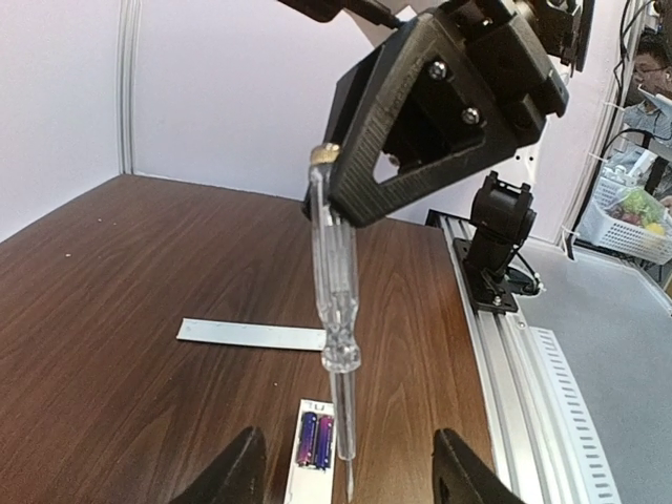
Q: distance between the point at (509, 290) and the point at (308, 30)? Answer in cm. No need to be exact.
Estimated: 57 cm.
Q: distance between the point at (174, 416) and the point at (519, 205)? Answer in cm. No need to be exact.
Estimated: 44 cm.
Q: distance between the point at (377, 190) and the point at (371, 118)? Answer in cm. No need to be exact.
Estimated: 2 cm.
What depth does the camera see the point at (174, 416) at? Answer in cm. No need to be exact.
The depth is 24 cm.
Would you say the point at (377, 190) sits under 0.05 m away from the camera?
No.
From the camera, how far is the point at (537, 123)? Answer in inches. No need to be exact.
The point at (537, 123) sits about 5 in away.
